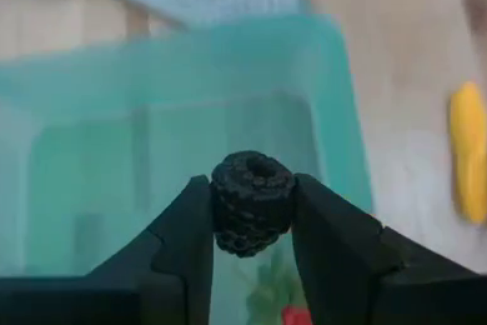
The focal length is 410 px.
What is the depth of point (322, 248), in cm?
7.8
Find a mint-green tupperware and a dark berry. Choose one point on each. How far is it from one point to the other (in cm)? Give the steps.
Mint-green tupperware: pixel (100, 158), depth: about 23.1 cm
Dark berry: pixel (251, 191), depth: about 9.3 cm
Gap across the image: about 7.2 cm
Depth gap = 23.1 - 9.3 = 13.8 cm
Distance = sqrt(gap across the image^2 + depth gap^2) = sqrt(7.2^2 + 13.8^2) = 15.6 cm
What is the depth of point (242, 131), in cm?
22.1
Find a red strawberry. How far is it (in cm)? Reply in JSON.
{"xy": [295, 323], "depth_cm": 16.8}
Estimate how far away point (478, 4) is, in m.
0.22
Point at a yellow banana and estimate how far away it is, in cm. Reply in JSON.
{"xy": [470, 149], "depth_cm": 18.9}
